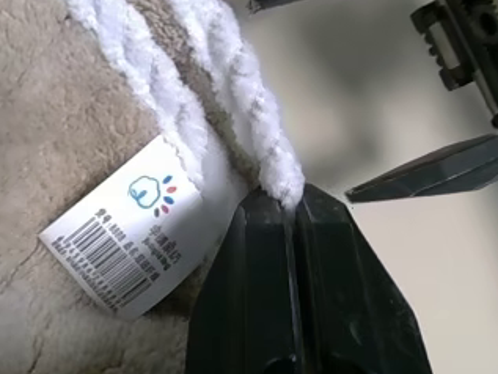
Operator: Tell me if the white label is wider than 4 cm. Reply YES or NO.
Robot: NO
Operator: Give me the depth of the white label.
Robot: ~12.6 cm
